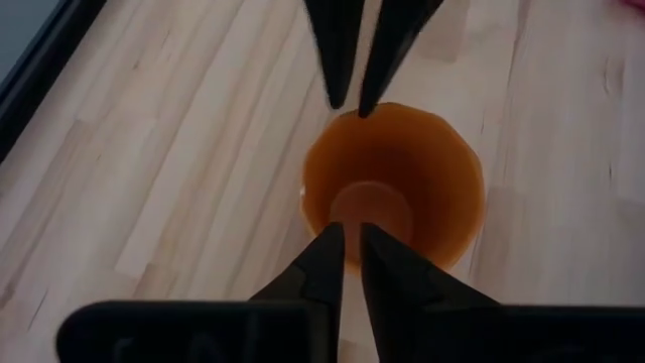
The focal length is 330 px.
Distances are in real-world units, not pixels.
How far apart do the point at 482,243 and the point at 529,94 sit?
0.14 metres

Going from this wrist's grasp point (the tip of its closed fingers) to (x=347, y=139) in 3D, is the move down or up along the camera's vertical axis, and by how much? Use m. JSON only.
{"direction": "up", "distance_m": 0.045}

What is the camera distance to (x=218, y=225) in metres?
0.25

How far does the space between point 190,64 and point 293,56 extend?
0.09 meters

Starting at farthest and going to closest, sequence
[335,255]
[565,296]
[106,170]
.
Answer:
[106,170] > [565,296] > [335,255]

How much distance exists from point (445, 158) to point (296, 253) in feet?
0.41

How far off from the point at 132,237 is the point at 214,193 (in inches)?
2.71

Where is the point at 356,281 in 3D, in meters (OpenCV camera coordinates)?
(0.023, 0.070, 0.234)

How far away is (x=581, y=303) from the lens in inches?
8.90

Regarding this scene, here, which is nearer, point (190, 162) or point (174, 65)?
point (190, 162)

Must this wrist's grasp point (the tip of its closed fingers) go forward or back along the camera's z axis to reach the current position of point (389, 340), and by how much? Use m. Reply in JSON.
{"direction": "back", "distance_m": 0.033}

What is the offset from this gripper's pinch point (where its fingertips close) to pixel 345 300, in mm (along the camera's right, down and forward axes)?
(4, 63, 120)

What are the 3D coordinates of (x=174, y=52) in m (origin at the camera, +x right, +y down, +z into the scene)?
(-0.137, -0.121, 0.297)

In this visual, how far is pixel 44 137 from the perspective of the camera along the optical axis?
27.2 centimetres

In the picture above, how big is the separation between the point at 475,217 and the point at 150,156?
0.24 metres

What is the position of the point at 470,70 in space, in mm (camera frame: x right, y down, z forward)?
(128, -101, 285)

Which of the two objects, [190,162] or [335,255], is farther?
[190,162]

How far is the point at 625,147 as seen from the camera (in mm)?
260

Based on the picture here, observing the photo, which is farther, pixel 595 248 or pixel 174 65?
pixel 174 65

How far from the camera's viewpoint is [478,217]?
151mm

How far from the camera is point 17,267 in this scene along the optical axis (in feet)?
0.79

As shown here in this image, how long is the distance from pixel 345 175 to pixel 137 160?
0.17 meters

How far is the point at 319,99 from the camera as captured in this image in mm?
279

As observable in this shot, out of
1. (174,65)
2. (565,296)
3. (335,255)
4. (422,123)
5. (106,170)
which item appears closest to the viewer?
(335,255)

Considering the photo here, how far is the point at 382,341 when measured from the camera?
8.1 cm

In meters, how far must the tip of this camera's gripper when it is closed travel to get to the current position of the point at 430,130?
0.09

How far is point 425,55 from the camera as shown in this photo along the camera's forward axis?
0.29m
